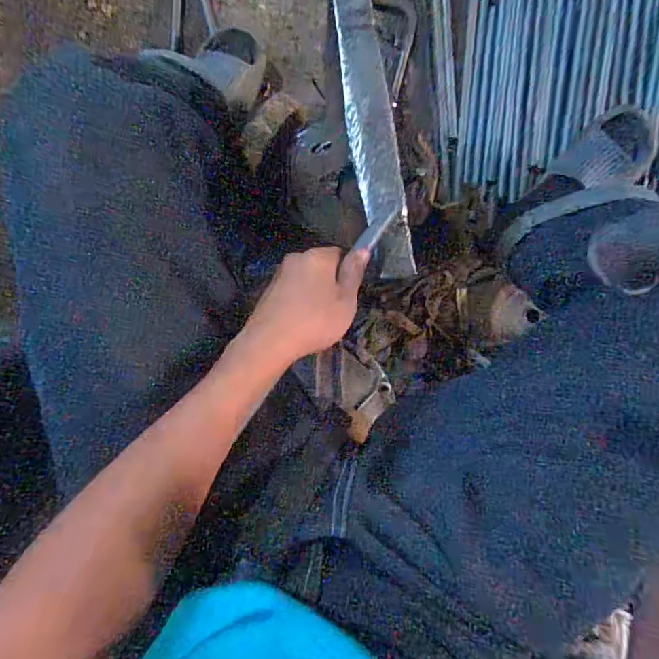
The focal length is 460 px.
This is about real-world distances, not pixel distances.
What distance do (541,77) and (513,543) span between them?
73.2cm

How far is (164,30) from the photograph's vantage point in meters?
0.727

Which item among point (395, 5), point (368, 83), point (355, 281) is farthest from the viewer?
point (395, 5)

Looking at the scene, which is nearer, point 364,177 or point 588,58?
point 364,177

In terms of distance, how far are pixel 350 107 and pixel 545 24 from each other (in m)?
0.523

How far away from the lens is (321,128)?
0.601 metres

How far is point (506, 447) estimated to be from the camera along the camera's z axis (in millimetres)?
373

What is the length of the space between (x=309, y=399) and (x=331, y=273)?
0.376 feet

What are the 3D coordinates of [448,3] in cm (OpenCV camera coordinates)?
(19.2, -52.9, 73.7)

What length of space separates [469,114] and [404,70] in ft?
0.421

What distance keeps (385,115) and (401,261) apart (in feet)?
0.463

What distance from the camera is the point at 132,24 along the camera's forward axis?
0.711 meters

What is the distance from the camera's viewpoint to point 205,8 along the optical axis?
2.367ft

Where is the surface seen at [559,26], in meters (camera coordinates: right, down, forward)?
(0.367, -0.486, 0.732)

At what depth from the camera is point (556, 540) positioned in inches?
12.13

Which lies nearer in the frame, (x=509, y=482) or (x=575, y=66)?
(x=509, y=482)

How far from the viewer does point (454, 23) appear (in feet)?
2.438

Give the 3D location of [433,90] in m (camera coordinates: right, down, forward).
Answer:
(0.172, -0.396, 0.755)

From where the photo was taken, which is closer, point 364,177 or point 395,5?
point 364,177

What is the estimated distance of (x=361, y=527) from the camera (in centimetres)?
34.6

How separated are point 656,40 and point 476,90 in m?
0.259

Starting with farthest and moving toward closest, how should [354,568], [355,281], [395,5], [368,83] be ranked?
[395,5] → [368,83] → [355,281] → [354,568]

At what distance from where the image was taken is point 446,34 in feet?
2.440
